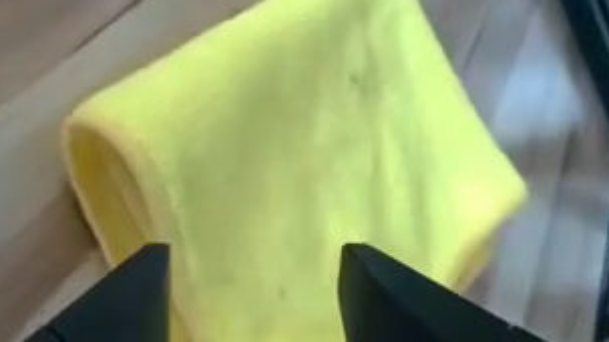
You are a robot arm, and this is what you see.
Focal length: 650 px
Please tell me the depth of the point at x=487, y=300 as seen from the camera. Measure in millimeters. 352 millimeters
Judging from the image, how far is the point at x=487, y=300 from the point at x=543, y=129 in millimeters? 169 millimeters
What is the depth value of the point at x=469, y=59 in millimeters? 387 millimeters
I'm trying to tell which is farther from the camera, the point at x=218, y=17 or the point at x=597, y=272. The point at x=597, y=272
